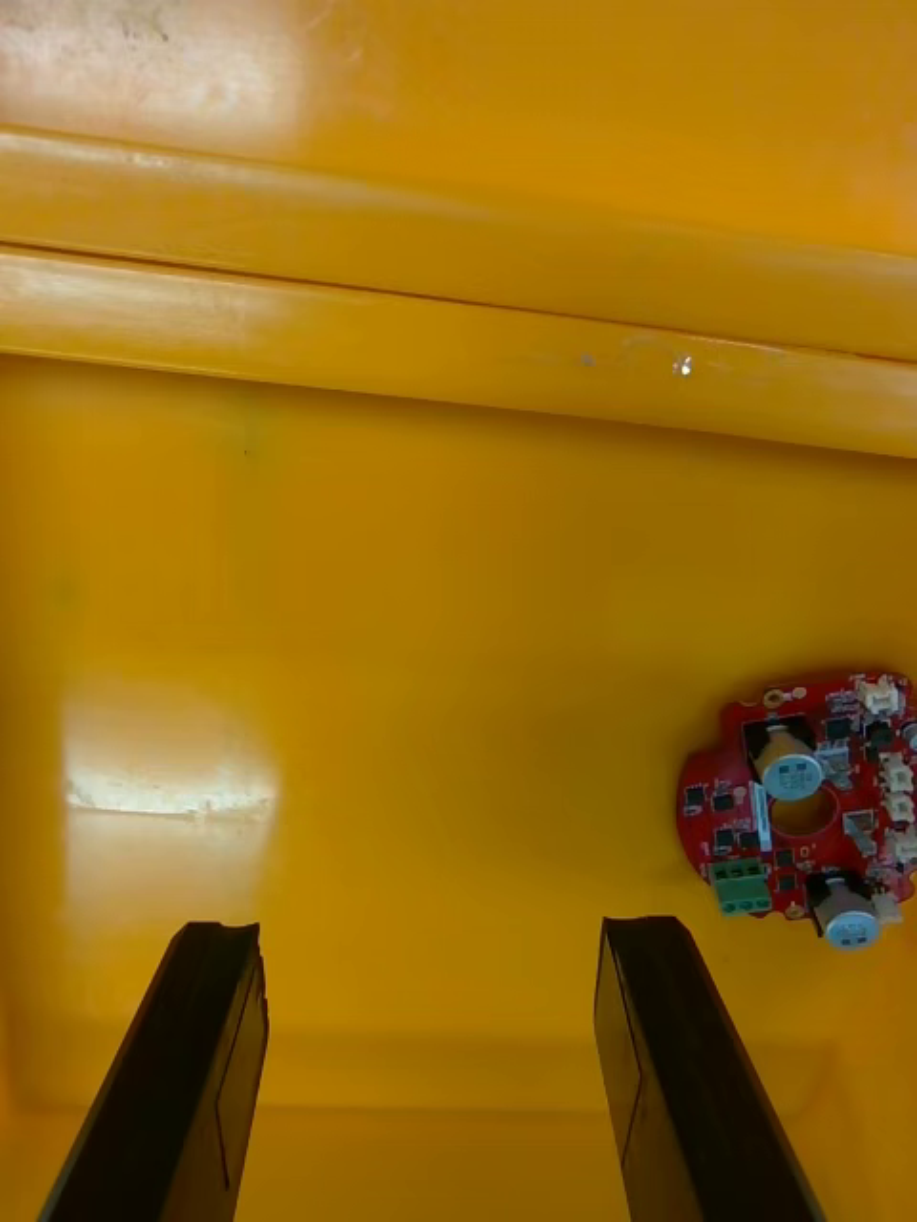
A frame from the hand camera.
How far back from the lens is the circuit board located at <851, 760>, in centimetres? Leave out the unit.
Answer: 21.8
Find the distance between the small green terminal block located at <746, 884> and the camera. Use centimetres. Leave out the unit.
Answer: 23.2
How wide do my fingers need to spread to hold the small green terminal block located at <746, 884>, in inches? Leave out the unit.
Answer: 0.6
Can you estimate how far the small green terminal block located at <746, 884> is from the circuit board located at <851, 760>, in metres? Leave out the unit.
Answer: 0.051
